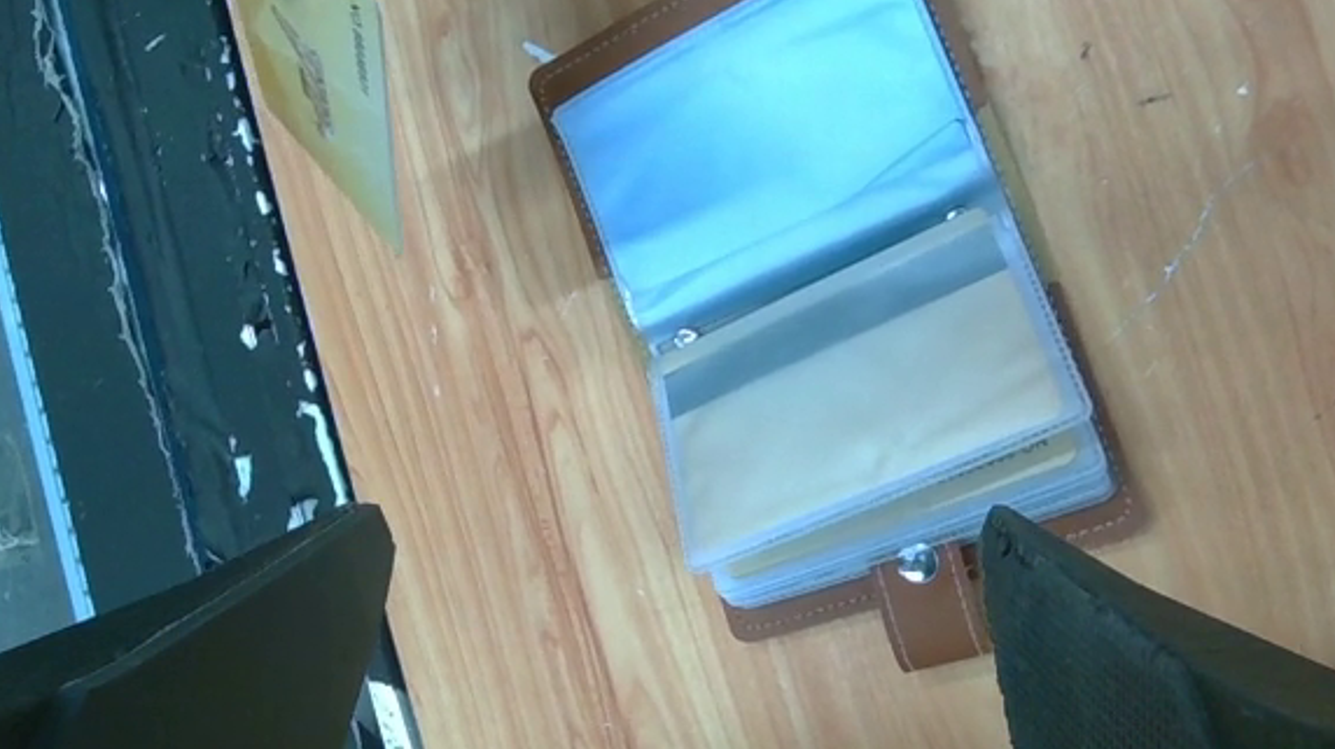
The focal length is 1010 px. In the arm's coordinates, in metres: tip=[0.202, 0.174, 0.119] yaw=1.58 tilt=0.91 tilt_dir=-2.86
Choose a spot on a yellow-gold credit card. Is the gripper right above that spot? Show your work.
Yellow-gold credit card: at (311, 19)
Going straight down, the gripper lands at: (796, 487)
Gap right in the picture ≈ -0.082 m
Gap up in the picture ≈ 0.092 m
Picture right, in the arm's axes = (cos(yaw), sin(yaw)) = (cos(1.58), sin(1.58)) = (-0.009, 1.000)
Picture up, in the arm's axes = (-sin(yaw), cos(yaw)) = (-1.000, -0.009)
Move = gap right × picture right + gap up × picture up = -0.082 × (-0.009, 1.000) + 0.092 × (-1.000, -0.009) = (-0.091, -0.083) m
New position = tip + move = (0.202, 0.174) + (-0.091, -0.083) = (0.111, 0.091) m
Length of the move = √((-0.091)² + (-0.083)²) = 0.123 m
Lined up (within 0.02 m)? 0.123 ≥ 0.02, so no
